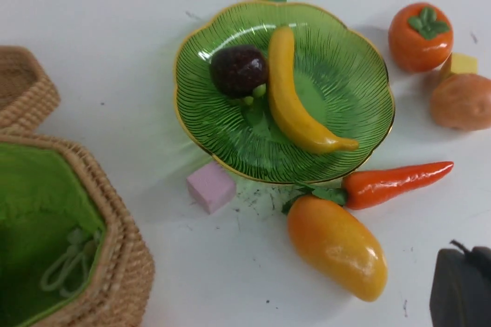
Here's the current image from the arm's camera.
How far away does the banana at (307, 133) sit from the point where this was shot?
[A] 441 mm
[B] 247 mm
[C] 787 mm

A

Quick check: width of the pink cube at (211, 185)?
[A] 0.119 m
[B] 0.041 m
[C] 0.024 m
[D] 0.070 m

B

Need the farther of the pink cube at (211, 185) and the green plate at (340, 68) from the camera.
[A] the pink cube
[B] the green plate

B

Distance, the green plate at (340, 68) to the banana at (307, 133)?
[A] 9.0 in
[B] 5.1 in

B

